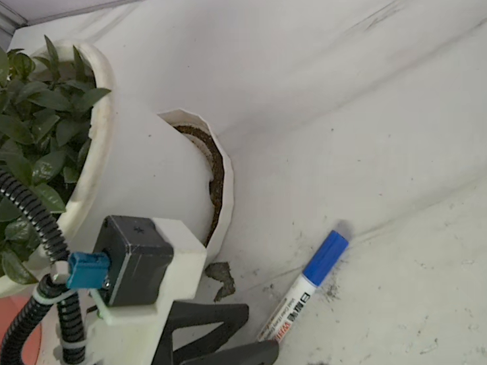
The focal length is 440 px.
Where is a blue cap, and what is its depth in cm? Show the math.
Location: (331, 250)
Edge pixels: (309, 281), (341, 235)
Span in the image = √((341 − 309)² + (281 − 235)²) = 56 px
Actual span ≈ 3.5 cm
Depth = focal length × actual span / span in the image = 440 × 3.5 / 56 = 27.5 cm
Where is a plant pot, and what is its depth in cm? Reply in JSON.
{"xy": [147, 172], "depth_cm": 29.2}
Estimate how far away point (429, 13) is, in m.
0.320
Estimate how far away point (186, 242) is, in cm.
21.2
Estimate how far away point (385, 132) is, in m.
0.308
